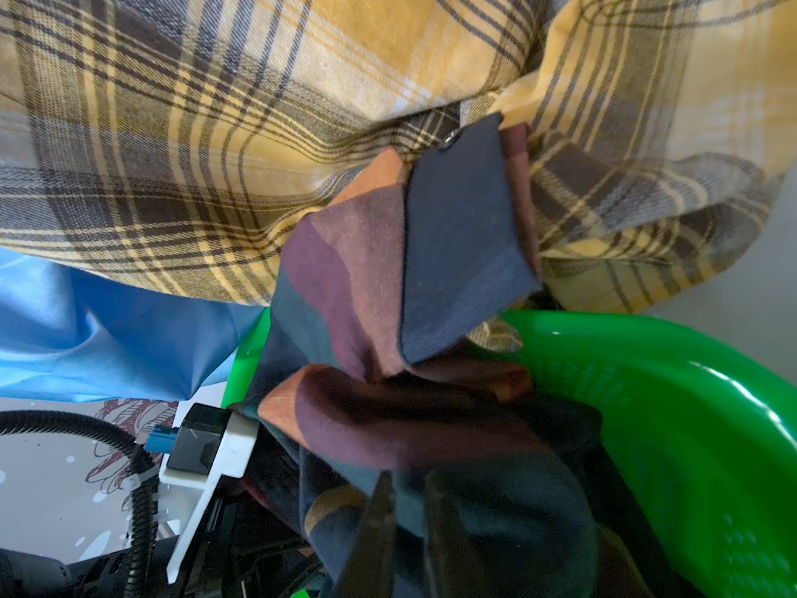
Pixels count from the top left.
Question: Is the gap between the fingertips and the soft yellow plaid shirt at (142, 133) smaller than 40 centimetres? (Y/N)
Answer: Y

